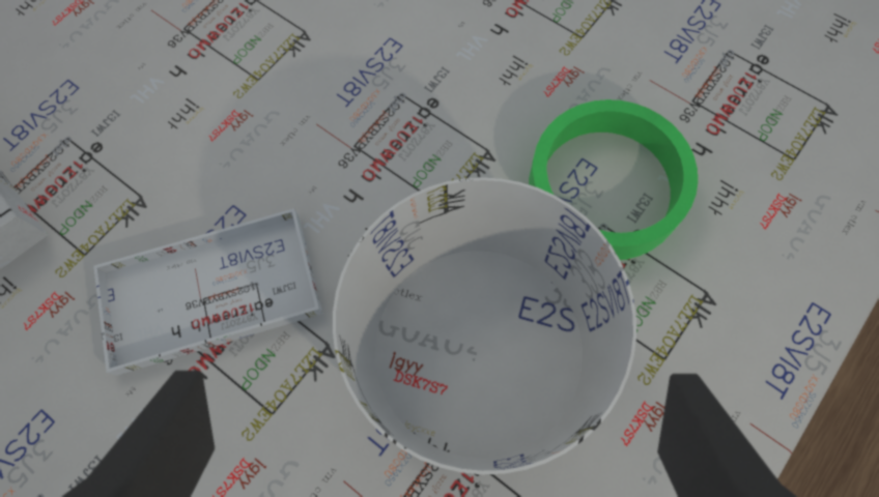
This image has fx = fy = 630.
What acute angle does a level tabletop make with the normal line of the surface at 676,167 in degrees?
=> 0 degrees.
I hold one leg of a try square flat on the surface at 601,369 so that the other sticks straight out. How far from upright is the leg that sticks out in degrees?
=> 84 degrees.
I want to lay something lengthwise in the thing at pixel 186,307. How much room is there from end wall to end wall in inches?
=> 4 inches.
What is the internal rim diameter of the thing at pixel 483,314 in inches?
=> 5 inches.
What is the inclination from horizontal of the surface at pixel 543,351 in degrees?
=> 0 degrees.
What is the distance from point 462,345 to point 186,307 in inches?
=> 6 inches.
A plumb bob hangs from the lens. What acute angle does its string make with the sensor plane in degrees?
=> 70 degrees.
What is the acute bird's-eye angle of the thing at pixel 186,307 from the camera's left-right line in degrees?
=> 17 degrees.
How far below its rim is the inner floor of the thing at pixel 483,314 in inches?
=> 3 inches.
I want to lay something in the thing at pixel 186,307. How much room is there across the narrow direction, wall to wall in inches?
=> 2 inches.
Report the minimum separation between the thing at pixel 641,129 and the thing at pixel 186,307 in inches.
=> 5 inches.
